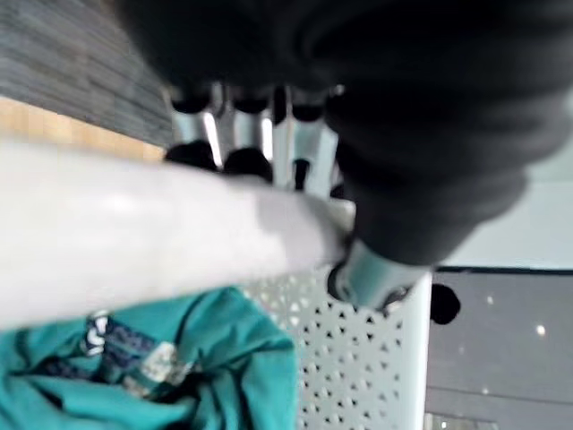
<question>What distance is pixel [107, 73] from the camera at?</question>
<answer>about 0.809 metres</answer>
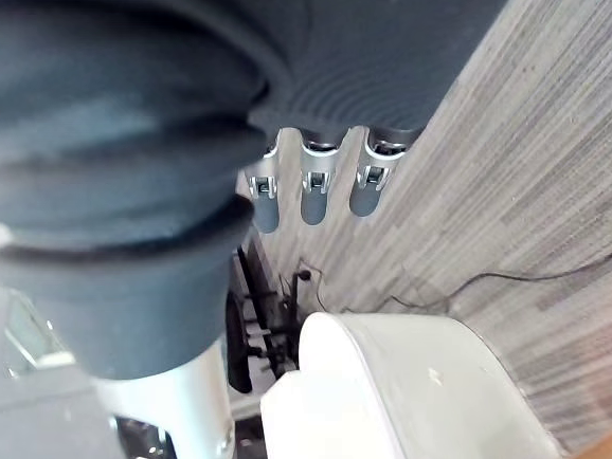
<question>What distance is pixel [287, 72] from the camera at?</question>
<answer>about 0.050 metres</answer>
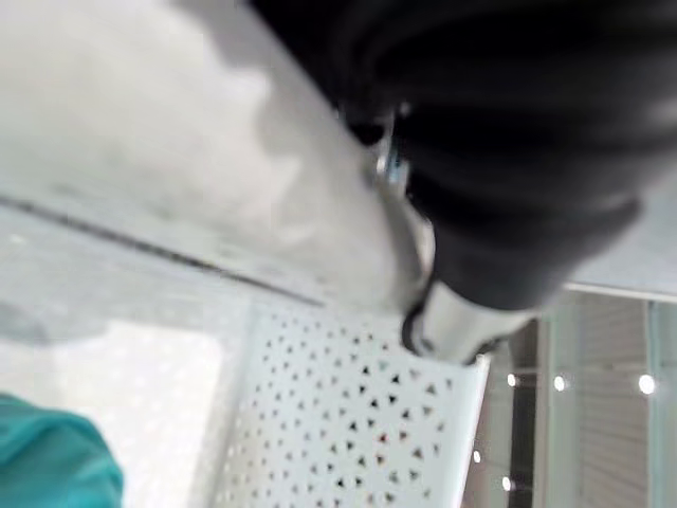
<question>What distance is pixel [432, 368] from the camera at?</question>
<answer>about 0.143 metres</answer>
